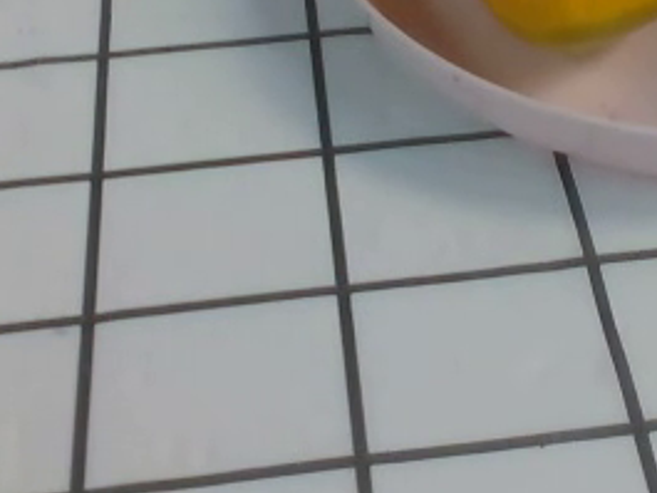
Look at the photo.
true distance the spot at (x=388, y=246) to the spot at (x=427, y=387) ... 0.036 meters.
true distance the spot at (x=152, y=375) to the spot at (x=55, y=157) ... 0.066 meters.
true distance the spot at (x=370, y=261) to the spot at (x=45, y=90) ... 0.092 meters.
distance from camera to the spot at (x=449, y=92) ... 0.309 meters.
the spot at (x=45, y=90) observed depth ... 0.337 meters.
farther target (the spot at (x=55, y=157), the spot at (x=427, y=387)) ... The spot at (x=55, y=157).
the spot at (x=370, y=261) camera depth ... 0.293 meters.
